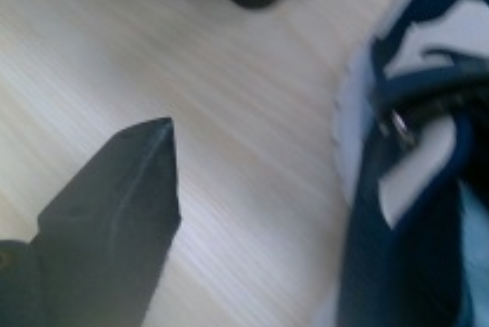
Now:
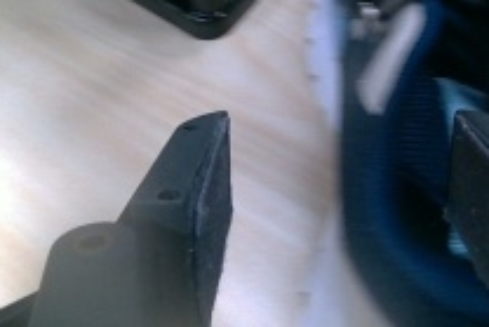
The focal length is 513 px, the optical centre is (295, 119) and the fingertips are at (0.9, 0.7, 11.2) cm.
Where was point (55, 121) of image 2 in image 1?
[113, 64]
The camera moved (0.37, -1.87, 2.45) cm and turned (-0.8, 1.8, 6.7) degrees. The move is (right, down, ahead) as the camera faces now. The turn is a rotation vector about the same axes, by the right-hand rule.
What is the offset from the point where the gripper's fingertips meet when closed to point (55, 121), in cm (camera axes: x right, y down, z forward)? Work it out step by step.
In image 1: (113, 64)
Lens distortion: small
Without the rotation = (113, 64) rotated by (0.8, -1.8, -6.7) degrees = (89, 79)
Parallax in y = 79 − 121 = -42 px
Pixels from centre = 79 − 119 = -40 px
Depth = (focal length × move down − pixels from centre × move ahead) ÷ parallax = (513 × (-1.87) − (-40) × 2.45) ÷ (-42) = (-959.31 − (-98)) ÷ (-42) = -861.31 ÷ (-42) = 20.5 cm
Right of the camera = (x − centre x) × depth ÷ focal length = (55 − 295) × 20.5 ÷ 513 = -9.6 cm
Down from the camera = (y − centre y) × depth ÷ focal length = (121 − 119) × 20.5 ÷ 513 = 0.1 cm
From the fingertips = (right, down, depth) − fingertips = (-9.6, 0.1, 20.5) − (0.9, 0.7, 11.2) = (-10.5, -0.6, 9.3) cm
Between the fingers? no
